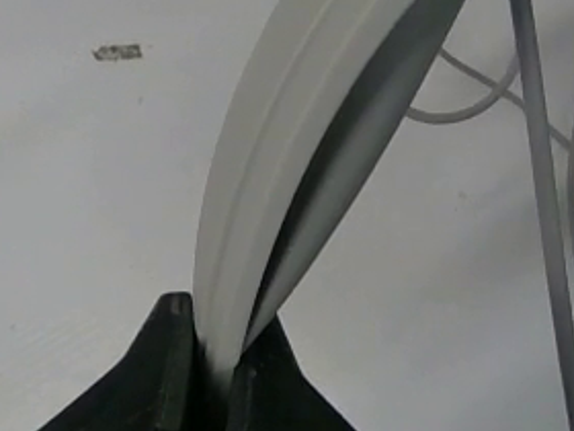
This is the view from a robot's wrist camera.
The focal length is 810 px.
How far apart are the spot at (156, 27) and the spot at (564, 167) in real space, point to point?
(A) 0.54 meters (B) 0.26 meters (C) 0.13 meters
(B)
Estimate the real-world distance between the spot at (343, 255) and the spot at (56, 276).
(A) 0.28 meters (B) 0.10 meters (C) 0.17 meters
(C)
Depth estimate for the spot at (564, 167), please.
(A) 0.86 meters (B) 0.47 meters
(B)
